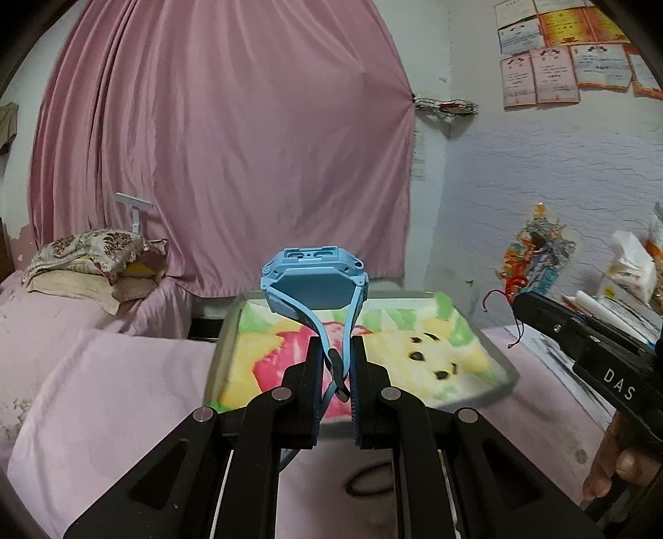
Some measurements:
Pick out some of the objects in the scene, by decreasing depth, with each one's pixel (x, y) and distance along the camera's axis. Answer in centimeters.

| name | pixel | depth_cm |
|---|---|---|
| white desk lamp | [136, 204] | 91.8 |
| colorful paper figure | [538, 253] | 68.5 |
| black hair tie | [350, 489] | 15.8 |

